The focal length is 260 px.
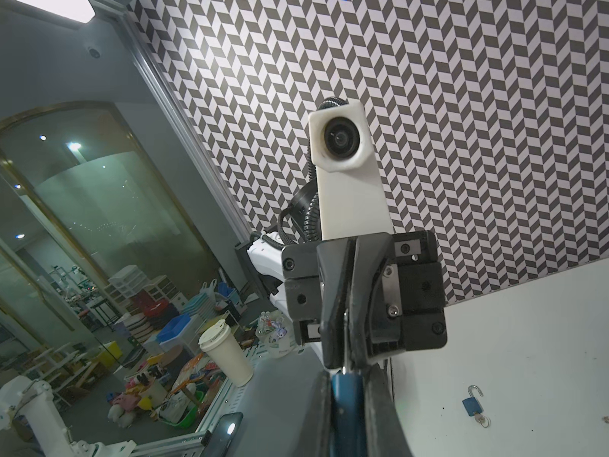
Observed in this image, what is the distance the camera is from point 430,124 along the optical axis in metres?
0.556

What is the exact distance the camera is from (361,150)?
13.4cm

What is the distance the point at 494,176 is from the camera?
55.4 cm

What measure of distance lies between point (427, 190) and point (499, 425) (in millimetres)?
463

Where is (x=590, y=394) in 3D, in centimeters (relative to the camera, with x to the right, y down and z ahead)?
(44.5, 24.2, 31.7)

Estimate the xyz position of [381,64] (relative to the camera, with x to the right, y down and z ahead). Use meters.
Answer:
(0.172, -0.330, 0.544)

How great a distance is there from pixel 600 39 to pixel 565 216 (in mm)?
343

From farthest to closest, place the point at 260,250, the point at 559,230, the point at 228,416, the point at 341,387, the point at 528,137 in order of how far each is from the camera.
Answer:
the point at 228,416
the point at 559,230
the point at 528,137
the point at 260,250
the point at 341,387

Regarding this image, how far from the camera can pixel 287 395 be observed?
663mm

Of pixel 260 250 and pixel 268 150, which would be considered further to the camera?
pixel 268 150

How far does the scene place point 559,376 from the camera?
0.359 meters

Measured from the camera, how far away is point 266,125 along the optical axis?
25.77 inches

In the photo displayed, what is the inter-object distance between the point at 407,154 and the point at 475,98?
0.172 metres

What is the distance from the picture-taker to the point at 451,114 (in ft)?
1.764

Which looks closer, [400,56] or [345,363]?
[345,363]

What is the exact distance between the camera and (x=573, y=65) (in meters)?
0.449
